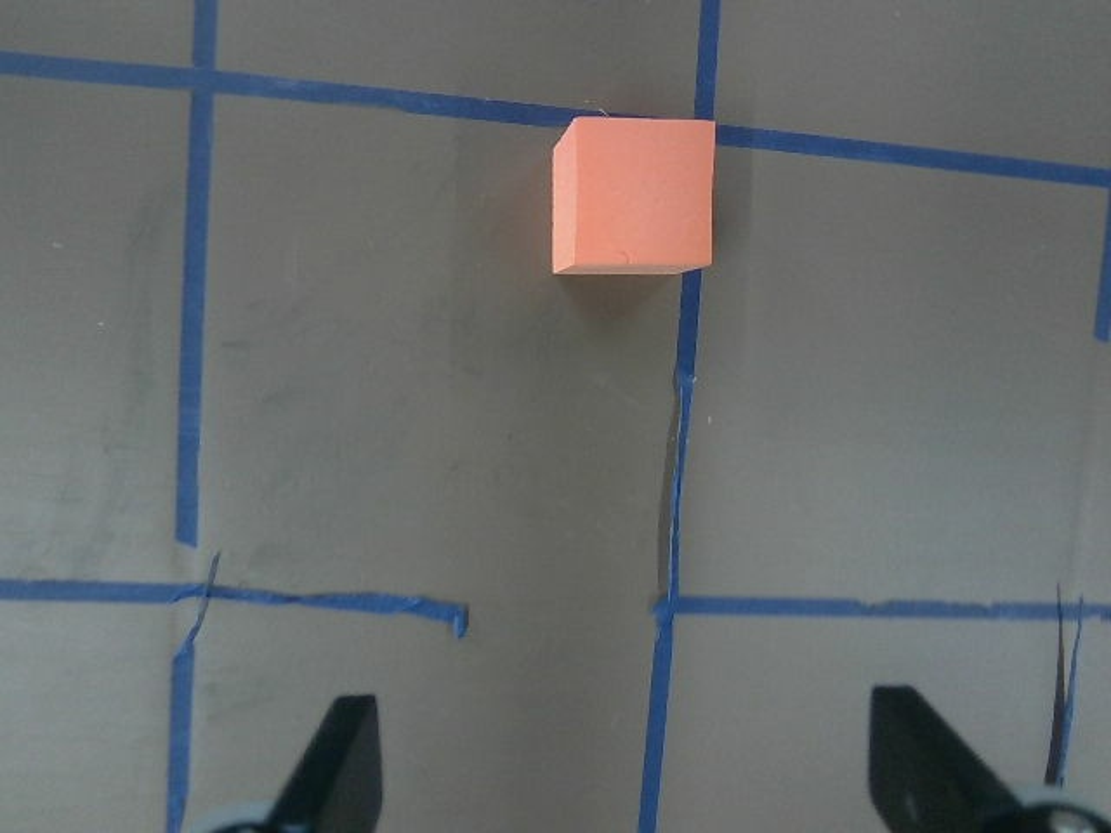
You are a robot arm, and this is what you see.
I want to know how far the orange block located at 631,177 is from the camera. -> 339 mm
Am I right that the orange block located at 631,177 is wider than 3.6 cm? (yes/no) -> yes
